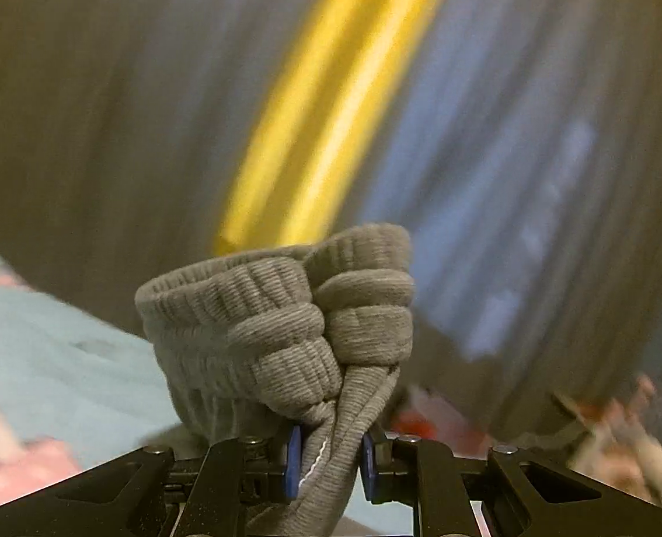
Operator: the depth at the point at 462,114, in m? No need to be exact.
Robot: About 1.2 metres.
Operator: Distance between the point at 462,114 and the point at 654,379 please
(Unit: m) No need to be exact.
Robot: About 1.3 metres.
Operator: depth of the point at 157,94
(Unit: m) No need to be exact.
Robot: About 1.0 metres.
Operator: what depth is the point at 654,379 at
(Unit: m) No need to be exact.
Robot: About 1.4 metres.
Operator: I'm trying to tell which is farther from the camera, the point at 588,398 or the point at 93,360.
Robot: The point at 588,398.
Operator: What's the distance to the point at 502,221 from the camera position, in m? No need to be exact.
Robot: About 1.3 metres.
